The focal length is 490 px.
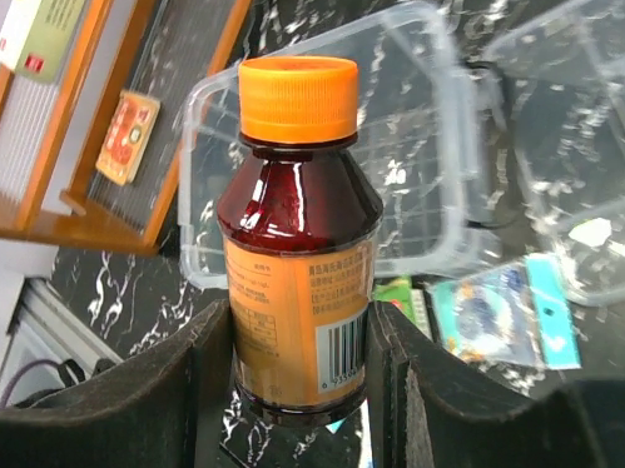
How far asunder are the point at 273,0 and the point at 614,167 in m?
0.377

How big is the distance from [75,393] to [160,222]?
1.628ft

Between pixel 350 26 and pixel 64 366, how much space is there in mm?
511

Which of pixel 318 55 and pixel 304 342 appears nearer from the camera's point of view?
pixel 304 342

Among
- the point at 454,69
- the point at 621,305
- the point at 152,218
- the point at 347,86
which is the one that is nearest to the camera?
the point at 347,86

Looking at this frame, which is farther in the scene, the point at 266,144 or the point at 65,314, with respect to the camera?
the point at 65,314

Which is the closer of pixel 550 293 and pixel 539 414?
pixel 539 414

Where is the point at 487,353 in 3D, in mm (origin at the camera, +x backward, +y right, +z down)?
(-352, 128, 87)

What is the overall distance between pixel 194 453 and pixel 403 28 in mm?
289

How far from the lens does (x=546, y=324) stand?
1.095ft

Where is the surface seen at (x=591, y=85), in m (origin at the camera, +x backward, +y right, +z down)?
(-0.348, 0.200, -0.106)

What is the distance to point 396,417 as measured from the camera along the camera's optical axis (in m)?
0.098

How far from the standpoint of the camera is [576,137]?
34.9 centimetres

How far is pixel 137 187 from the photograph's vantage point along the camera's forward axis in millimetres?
607

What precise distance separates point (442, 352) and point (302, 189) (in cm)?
4.8

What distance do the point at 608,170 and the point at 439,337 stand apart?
16.8cm

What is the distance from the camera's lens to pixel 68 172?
0.649 m

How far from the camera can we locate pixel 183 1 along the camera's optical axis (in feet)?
1.991

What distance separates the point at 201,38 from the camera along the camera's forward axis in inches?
22.75

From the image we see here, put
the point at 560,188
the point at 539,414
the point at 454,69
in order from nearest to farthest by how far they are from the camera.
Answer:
the point at 539,414, the point at 454,69, the point at 560,188

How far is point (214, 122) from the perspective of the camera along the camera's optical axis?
0.415 m

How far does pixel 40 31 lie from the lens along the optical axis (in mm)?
421

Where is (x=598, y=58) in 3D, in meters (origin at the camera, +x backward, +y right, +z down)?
(-0.348, 0.204, -0.126)
